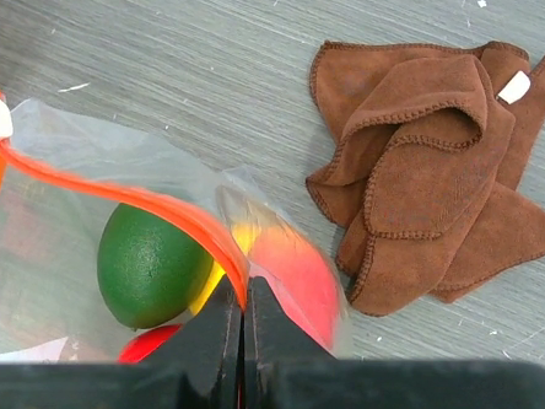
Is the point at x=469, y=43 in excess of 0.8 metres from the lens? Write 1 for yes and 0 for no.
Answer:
0
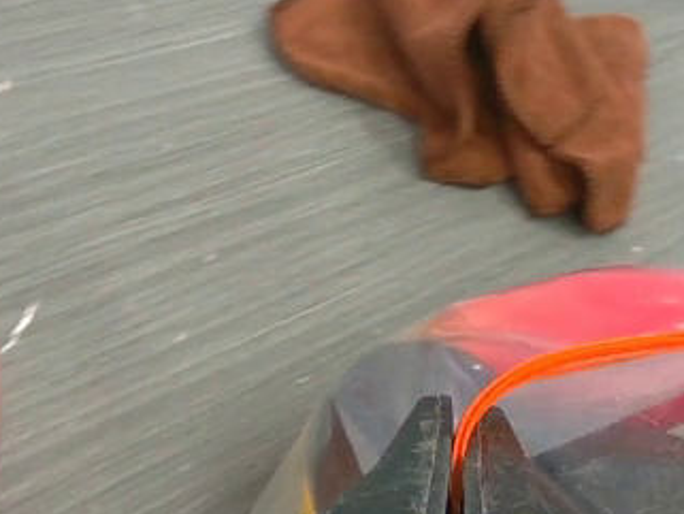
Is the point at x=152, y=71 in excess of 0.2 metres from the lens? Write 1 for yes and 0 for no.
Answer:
1
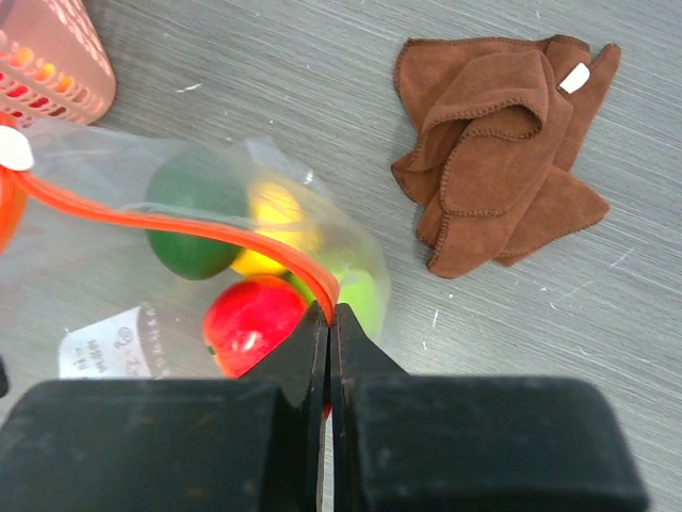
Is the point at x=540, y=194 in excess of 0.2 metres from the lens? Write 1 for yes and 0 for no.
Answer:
1
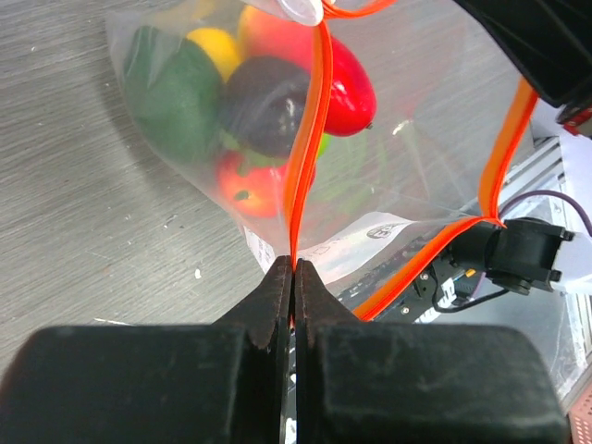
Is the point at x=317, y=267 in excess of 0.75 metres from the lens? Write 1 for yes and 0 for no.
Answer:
0
